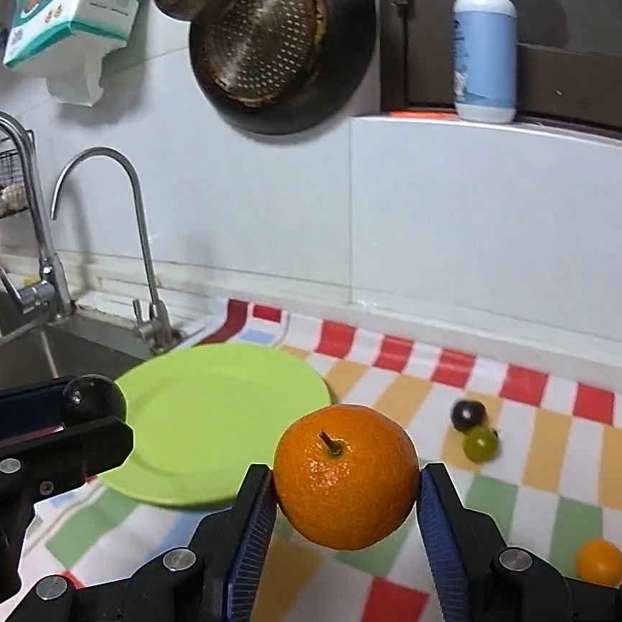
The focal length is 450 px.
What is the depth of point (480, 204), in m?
0.388
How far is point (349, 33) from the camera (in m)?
0.328
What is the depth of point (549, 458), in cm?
33.7
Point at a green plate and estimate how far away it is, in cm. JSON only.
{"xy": [209, 412], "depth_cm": 38.7}
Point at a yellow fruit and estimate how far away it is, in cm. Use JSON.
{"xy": [601, 565], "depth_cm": 21.7}
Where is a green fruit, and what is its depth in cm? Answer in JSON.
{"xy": [481, 441], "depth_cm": 33.0}
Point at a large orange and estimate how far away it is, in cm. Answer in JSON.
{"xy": [345, 467], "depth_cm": 10.1}
